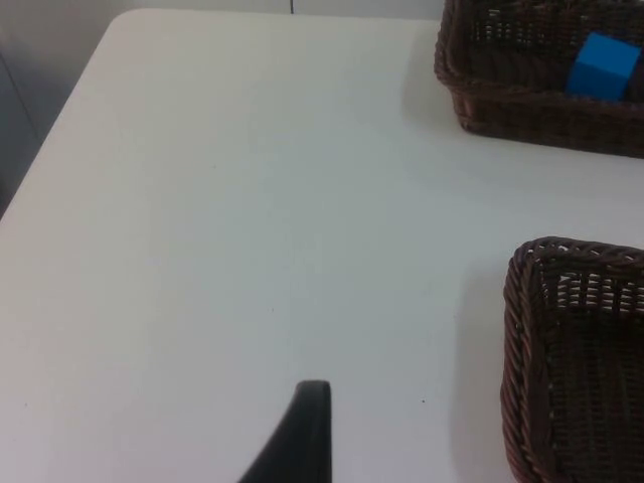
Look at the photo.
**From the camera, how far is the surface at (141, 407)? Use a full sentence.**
The surface at (141, 407) lies at roughly 42.0 centimeters from the camera.

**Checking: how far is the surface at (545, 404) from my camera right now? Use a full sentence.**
The surface at (545, 404) appears at a camera distance of 40.6 centimeters.

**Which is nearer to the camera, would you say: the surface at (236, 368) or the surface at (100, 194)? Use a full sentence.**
Of the surface at (236, 368) and the surface at (100, 194), the lower depth value goes to the surface at (236, 368).

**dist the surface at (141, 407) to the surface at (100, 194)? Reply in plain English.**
Straight-line distance, the surface at (141, 407) to the surface at (100, 194): 21.7 centimeters.

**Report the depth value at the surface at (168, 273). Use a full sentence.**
From the viewpoint of this photo, the surface at (168, 273) is 49.4 centimeters away.

